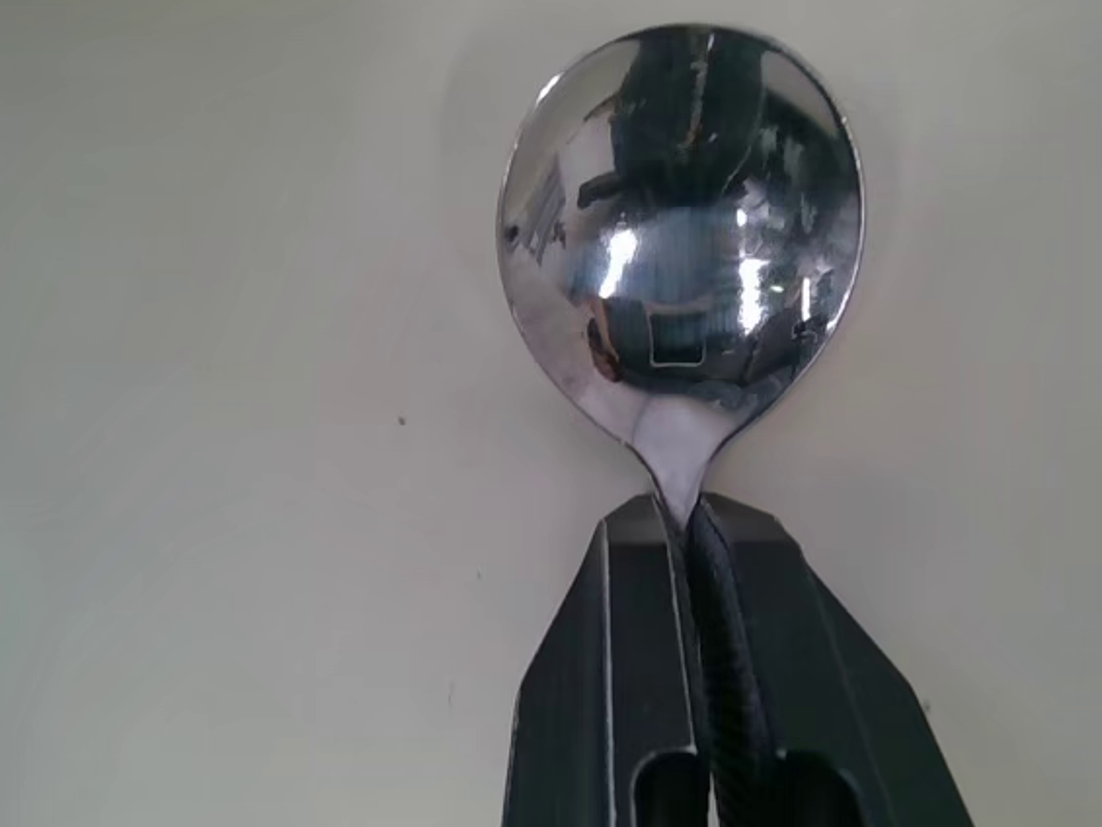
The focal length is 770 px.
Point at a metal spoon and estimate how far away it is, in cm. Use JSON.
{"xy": [679, 217], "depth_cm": 9.6}
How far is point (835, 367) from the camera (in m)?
0.11
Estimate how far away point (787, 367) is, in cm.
9.6
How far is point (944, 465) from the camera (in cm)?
10.5
